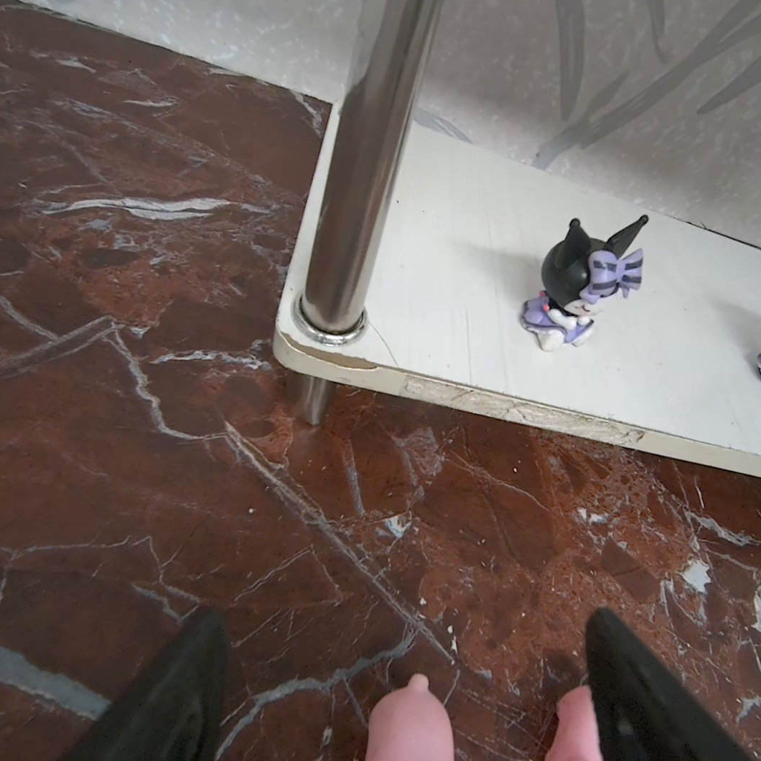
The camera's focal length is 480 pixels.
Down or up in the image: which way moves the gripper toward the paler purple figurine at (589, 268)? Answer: up
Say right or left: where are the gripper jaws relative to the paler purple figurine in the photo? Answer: left
